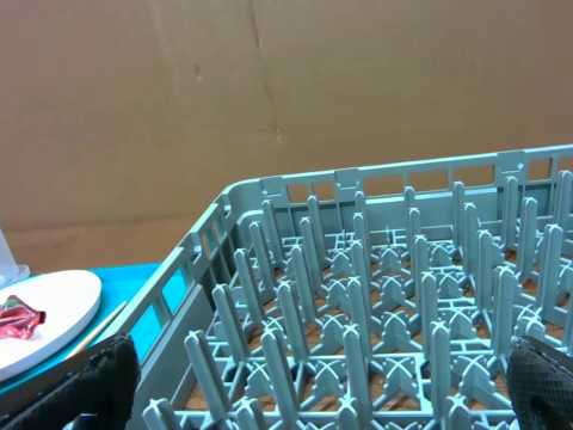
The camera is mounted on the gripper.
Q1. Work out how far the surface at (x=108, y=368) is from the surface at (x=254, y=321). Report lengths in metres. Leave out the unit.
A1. 0.303

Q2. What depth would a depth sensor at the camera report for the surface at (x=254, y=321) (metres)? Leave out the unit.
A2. 0.380

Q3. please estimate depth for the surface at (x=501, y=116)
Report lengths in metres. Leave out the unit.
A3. 0.534

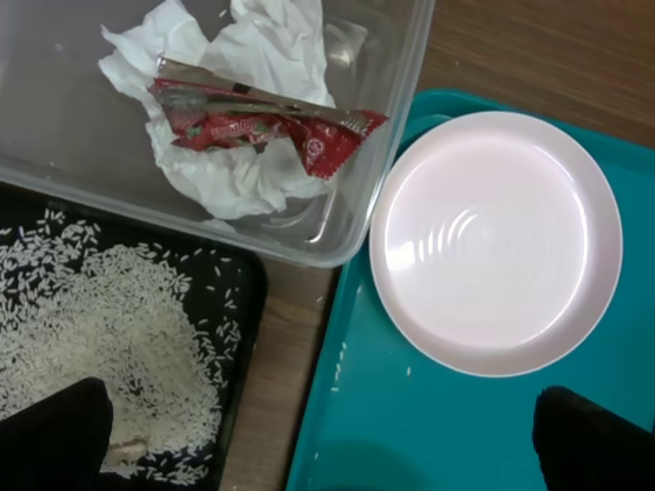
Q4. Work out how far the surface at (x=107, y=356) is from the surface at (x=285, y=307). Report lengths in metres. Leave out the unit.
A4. 0.126

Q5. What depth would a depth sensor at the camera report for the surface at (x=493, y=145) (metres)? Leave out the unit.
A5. 0.323

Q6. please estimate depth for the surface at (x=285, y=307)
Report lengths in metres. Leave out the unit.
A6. 0.318

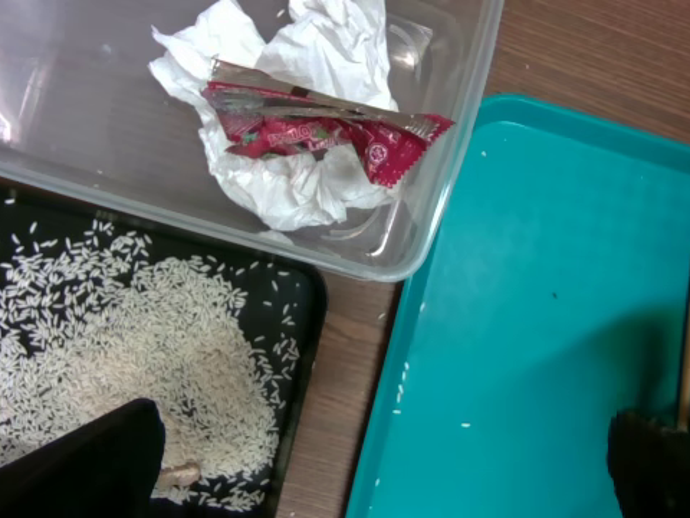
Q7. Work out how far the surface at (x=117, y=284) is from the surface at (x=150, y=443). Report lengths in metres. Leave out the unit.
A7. 0.244

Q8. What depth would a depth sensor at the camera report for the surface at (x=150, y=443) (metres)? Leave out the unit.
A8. 0.095

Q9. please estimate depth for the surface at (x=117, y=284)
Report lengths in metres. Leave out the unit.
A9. 0.313

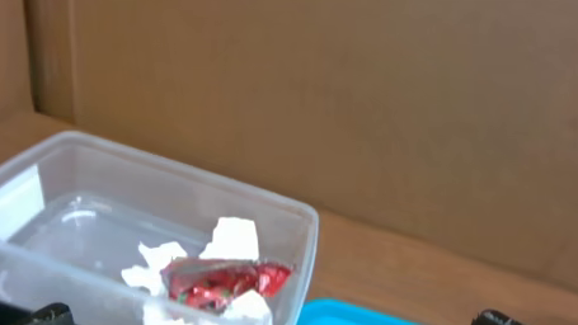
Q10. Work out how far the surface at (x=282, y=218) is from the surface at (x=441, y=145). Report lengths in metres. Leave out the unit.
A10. 0.254

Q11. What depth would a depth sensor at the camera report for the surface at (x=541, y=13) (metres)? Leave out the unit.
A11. 0.477

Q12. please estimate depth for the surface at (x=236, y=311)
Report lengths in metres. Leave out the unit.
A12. 0.391

